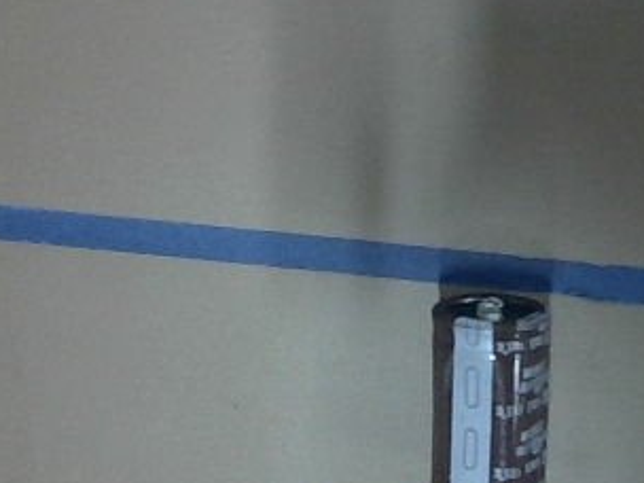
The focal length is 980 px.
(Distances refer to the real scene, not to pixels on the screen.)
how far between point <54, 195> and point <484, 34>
about 132 mm
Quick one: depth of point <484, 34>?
about 257 mm
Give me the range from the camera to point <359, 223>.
about 275 mm
